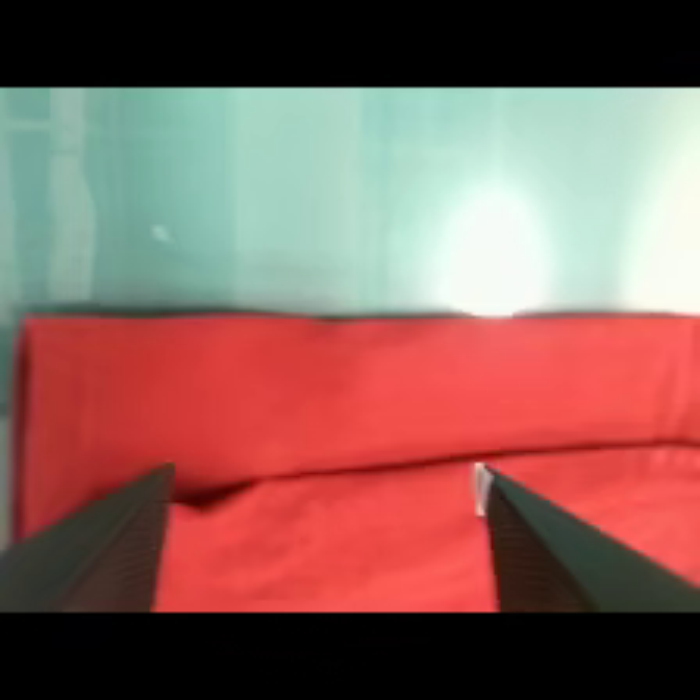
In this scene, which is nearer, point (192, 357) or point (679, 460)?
point (192, 357)

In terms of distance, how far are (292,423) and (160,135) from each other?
12.1 centimetres

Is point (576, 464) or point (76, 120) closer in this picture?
point (76, 120)

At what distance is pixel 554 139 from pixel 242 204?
0.155 metres

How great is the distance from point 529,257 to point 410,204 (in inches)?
2.80

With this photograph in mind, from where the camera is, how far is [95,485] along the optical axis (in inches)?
10.70

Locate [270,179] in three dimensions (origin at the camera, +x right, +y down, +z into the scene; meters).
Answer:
(-0.021, -0.069, 0.283)

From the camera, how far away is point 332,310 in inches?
12.08

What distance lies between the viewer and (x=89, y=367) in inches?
10.36

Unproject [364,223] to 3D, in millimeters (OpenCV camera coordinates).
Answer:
(15, -56, 305)

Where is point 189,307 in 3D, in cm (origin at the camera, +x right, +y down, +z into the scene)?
(-5.1, -2.0, 27.9)

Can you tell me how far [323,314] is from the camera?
0.306m

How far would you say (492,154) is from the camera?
328 millimetres

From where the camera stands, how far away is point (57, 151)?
248 millimetres

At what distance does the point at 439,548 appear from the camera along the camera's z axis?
34.7 cm

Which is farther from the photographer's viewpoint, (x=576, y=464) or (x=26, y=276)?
(x=576, y=464)

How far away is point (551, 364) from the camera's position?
1.190 feet

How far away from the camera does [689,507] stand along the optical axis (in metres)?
0.428

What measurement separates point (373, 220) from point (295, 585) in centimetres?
15.7

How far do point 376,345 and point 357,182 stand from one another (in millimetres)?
67

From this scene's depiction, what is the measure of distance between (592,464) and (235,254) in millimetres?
219
